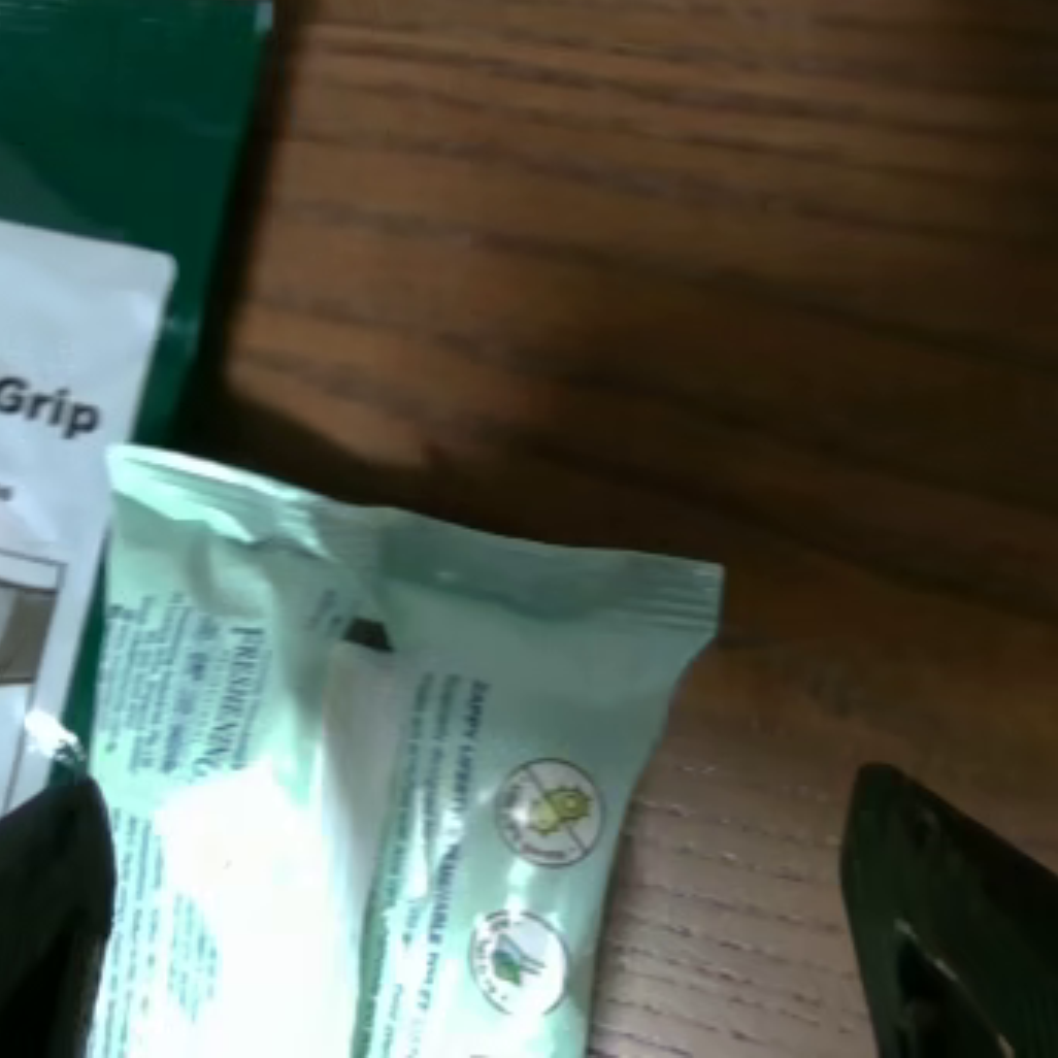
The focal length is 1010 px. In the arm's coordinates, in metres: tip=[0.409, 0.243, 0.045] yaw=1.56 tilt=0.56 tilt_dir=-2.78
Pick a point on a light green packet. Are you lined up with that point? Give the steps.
Light green packet: at (391, 675)
Where the gripper would land: (512, 802)
Offset right in the picture ≈ -0.016 m
Offset up in the picture ≈ 0.015 m
Picture right, in the arm's axes = (cos(yaw), sin(yaw)) = (cos(1.56), sin(1.56)) = (0.011, 1.000)
Picture up, in the arm's axes = (-sin(yaw), cos(yaw)) = (-1.000, 0.011)
Move = offset right × picture right + offset up × picture up = -0.016 × (0.011, 1.000) + 0.015 × (-1.000, 0.011) = (-0.015, -0.016) m
Goal = tip + move = (0.409, 0.243) + (-0.015, -0.016) = (0.394, 0.227) m
Length of the move = √((-0.015)² + (-0.016)²) = 0.022 m
Lined up (within 0.02 m)? 0.022 ≥ 0.02, so no
